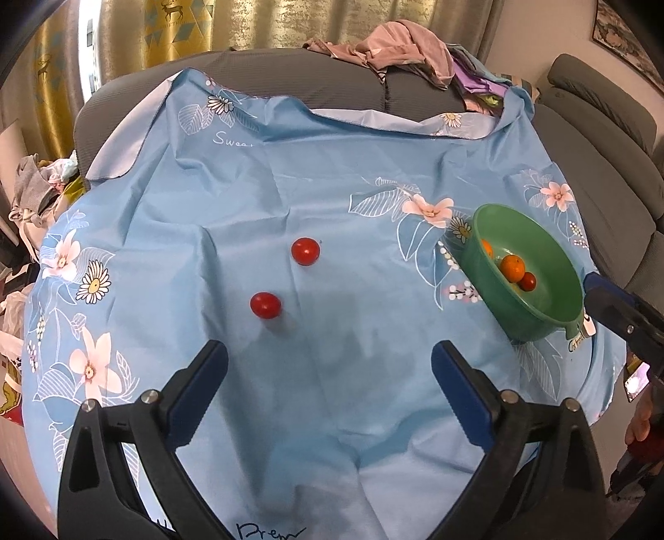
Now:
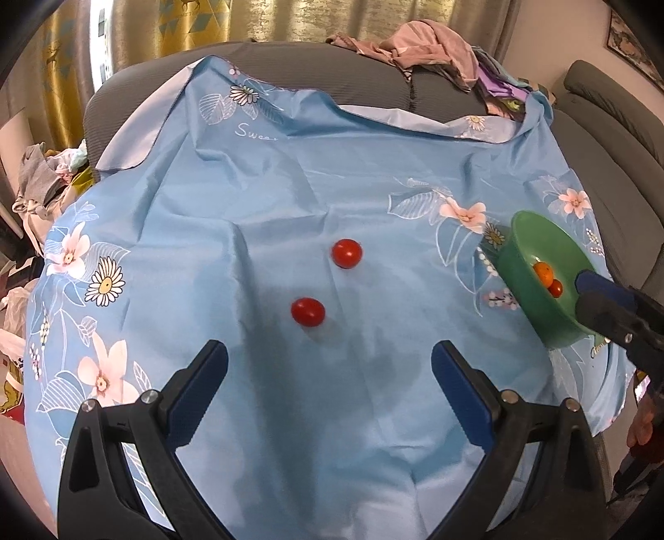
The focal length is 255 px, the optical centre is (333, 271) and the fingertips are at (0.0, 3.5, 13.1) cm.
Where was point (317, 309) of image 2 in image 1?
[273, 302]
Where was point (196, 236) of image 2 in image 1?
[172, 240]
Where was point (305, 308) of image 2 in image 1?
[262, 301]
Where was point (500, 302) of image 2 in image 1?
[461, 295]
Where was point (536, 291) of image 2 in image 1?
[497, 283]
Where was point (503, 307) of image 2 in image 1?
[463, 300]
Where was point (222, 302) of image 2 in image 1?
[191, 298]
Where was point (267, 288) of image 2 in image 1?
[231, 285]
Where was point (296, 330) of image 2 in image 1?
[255, 322]
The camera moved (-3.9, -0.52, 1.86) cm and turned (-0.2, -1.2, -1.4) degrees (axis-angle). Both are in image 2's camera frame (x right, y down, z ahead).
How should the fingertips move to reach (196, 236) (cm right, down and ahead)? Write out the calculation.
Match in image 1: (172, 240)
Lens distortion: too large to triangulate
Depth by eye ≈ 23.9 cm
Right of the camera ≈ -14.4 cm
Down from the camera ≈ -3.6 cm
Offset = (right, down, depth) - fingertips = (-14.4, -3.6, 23.9) - (0.0, 3.5, 13.1) = (-14.4, -7.1, 10.8) cm
Is that point where the fingertips would close? no
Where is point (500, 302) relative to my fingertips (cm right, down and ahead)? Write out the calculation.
Match in image 1: (461, 295)
Lens distortion: too large to triangulate
Depth by eye ≈ 24.2 cm
Right of the camera ≈ 19.0 cm
Down from the camera ≈ 3.5 cm
Offset = (right, down, depth) - fingertips = (19.0, 3.5, 24.2) - (0.0, 3.5, 13.1) = (19.0, 0.0, 11.1) cm
Is that point where the fingertips would close? no
